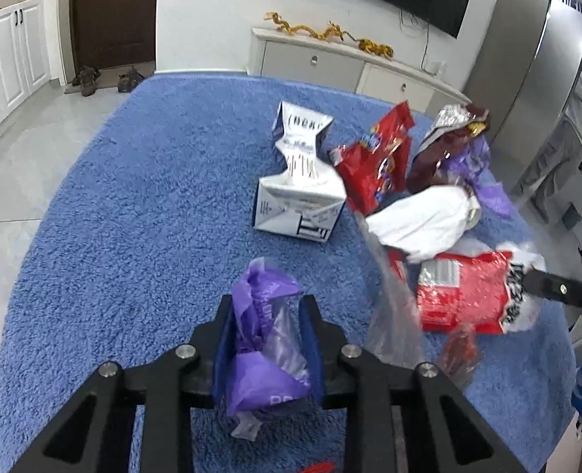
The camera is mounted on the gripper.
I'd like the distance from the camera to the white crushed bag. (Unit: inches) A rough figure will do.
7 in
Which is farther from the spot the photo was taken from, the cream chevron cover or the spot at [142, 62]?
cream chevron cover not visible
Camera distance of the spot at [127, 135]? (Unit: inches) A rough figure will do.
8 in
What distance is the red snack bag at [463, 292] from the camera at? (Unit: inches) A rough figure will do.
6 in
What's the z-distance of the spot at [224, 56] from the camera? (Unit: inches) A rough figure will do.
51 in
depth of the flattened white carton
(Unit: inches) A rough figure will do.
6 in
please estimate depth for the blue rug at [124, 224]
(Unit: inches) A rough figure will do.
6 in
